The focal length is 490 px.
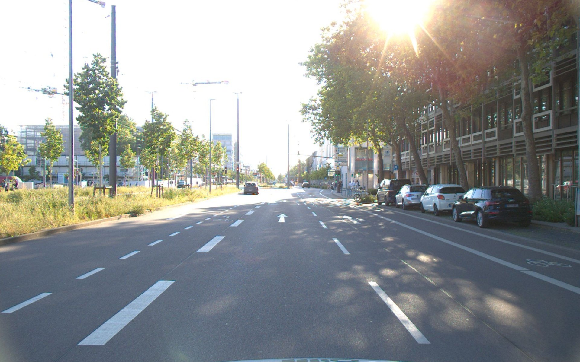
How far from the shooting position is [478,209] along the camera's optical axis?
18.1m

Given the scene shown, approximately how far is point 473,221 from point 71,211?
14.8m

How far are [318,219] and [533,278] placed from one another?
1212cm

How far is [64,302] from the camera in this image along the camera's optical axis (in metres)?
5.89

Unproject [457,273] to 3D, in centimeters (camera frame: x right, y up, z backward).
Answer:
(281, -157, -844)

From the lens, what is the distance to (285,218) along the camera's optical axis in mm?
20131

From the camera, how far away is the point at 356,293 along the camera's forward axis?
674 cm

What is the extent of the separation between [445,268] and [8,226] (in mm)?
10789

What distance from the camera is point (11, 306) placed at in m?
5.71

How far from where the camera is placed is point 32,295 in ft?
20.5

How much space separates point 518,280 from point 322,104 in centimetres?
3815

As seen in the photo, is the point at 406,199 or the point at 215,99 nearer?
the point at 406,199

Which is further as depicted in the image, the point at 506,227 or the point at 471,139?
the point at 471,139

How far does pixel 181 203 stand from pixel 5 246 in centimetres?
1794

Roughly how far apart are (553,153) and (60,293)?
1252 inches

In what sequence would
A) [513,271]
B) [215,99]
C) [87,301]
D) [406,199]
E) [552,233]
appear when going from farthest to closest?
[215,99] > [406,199] > [552,233] > [513,271] > [87,301]

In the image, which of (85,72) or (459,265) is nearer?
(459,265)

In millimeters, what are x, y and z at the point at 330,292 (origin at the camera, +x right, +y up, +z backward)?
(497, -1524, -6814)

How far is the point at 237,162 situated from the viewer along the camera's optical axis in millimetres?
74881

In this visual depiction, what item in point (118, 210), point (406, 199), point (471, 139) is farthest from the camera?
point (471, 139)

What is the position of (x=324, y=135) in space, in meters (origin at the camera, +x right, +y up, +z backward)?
(3.10, 4.30, -51.40)

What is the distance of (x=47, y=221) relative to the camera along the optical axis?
46.6 feet

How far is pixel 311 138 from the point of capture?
52.9 m
